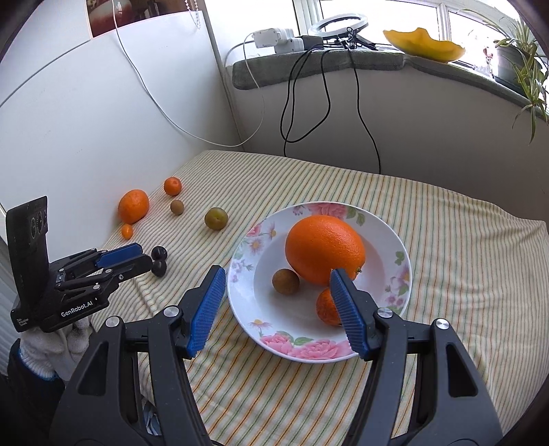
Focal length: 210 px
**Question:** What's the distance between the point at (335, 138) and the point at (273, 180) (inches)? Digits only.
**Answer:** 8.2

**Question:** How far is the point at (121, 216) to the point at (332, 210) (inches)? Digits only.
**Answer:** 15.0

**Question:** between the point at (335, 138) and the point at (332, 210) which is further from camera
**Answer:** point at (335, 138)

**Question:** farther from camera: the point at (418, 105) or the point at (373, 129)?
**Answer:** point at (373, 129)

**Question:** Next, the distance between the point at (218, 168) and the point at (418, 105). Use inches. Digits only.
**Answer:** 16.9

**Question:** Is the point at (273, 180) out past 25 inches from the camera?
**Answer:** Nope.

**Question:** What distance is the point at (121, 216) from the camera at (inches)? Digits only.
**Answer:** 13.1

